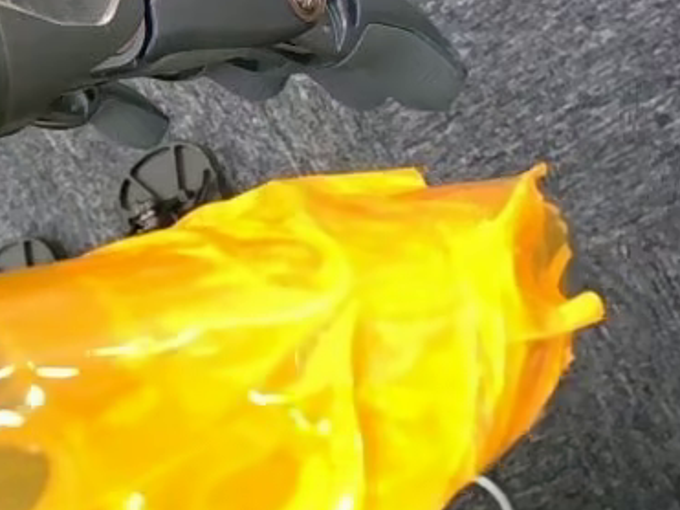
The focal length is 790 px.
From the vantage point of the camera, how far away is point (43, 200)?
739 millimetres

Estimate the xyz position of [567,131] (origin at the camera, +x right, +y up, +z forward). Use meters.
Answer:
(0.170, 0.093, 0.626)

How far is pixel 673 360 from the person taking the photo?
62.2 centimetres

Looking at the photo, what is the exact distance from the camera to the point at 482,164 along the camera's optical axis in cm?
64.4

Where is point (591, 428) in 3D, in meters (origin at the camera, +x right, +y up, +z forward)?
(0.197, -0.138, 0.641)

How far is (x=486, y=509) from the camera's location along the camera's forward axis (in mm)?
667

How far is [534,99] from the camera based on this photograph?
630 mm

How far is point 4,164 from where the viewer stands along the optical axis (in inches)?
29.46

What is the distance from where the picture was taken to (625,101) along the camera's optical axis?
0.61m

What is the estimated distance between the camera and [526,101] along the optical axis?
0.63m

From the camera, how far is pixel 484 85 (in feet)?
2.10

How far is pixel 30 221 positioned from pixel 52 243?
0.03 metres

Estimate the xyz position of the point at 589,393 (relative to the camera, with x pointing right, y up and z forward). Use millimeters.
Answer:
(194, -110, 639)
